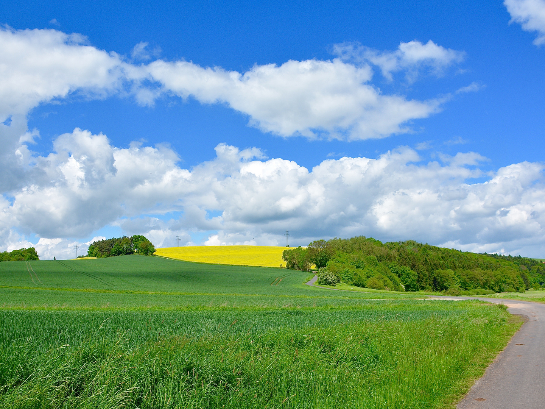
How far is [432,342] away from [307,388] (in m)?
6.67

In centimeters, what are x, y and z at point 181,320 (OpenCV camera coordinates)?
(-405, 515, 1581)

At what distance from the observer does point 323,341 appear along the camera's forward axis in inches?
419

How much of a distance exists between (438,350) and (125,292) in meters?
45.5

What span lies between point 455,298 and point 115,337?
2327 inches

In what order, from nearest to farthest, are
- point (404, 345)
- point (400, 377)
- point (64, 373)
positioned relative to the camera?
point (64, 373), point (400, 377), point (404, 345)

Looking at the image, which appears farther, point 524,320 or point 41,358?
point 524,320

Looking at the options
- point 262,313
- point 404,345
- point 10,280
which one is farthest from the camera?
point 10,280

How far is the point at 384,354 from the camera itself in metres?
10.2

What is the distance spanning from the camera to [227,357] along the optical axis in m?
7.64

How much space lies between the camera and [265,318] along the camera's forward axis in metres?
18.4

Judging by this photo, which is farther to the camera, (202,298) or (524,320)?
(202,298)

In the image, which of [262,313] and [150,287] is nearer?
[262,313]

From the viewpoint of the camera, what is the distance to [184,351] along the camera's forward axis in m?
7.50

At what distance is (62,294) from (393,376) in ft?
139

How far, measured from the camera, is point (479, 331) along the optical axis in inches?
613

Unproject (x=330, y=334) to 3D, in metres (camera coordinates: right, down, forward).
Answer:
(1.83, 4.12, 11.36)

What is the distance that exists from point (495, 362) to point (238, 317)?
38.8 ft

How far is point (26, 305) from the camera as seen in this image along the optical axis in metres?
28.7

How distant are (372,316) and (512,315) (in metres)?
14.9

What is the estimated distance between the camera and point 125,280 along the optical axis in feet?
208

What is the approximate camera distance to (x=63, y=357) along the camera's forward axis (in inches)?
254

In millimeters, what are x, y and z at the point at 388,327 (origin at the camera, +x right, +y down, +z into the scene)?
(4339, 4638, 13593)
